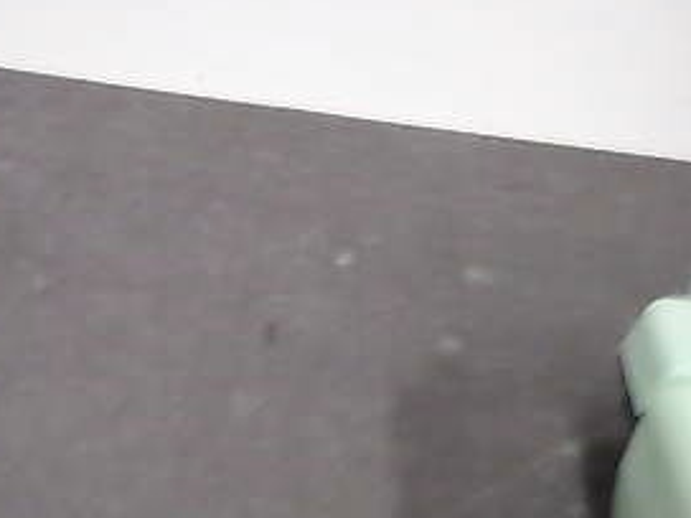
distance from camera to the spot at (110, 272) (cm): 50.7
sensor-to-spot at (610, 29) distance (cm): 70.8
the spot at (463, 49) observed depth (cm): 71.4
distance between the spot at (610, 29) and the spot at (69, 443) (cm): 44.8
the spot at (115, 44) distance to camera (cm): 71.5
